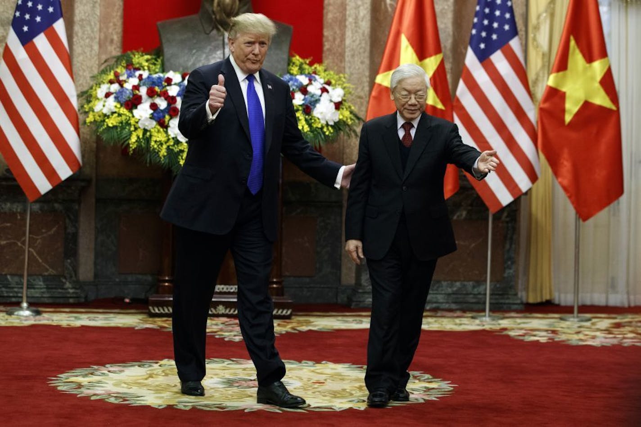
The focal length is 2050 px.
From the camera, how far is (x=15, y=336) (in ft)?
43.3

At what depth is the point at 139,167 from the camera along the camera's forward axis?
18.2 metres

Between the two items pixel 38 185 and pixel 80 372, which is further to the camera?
pixel 38 185

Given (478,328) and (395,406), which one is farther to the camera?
(478,328)

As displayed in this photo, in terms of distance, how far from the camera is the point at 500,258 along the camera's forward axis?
719 inches

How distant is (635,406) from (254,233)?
6.32ft

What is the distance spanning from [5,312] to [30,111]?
1.58 metres

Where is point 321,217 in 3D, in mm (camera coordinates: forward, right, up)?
(18500, 6, -34)

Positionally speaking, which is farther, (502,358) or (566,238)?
(566,238)

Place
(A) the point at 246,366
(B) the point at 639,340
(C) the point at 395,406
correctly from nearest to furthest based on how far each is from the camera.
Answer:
1. (C) the point at 395,406
2. (A) the point at 246,366
3. (B) the point at 639,340

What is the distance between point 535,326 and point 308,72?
283 cm

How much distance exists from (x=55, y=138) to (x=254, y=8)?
10.7 ft

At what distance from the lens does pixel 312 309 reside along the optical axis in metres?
17.7

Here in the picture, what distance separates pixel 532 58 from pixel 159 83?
473 cm

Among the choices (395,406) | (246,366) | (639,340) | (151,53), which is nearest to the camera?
(395,406)

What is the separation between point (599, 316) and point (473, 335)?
3.07m

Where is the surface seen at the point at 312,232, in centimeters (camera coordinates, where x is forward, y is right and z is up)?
(1850, -8, -17)

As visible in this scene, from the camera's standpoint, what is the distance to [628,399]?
9766mm

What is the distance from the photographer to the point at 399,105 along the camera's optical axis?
9320 millimetres

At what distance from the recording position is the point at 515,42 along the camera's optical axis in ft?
53.7

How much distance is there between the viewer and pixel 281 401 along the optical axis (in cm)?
884

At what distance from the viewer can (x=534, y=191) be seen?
19031 millimetres

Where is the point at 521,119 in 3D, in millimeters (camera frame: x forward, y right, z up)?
(16203, 1587, 741)
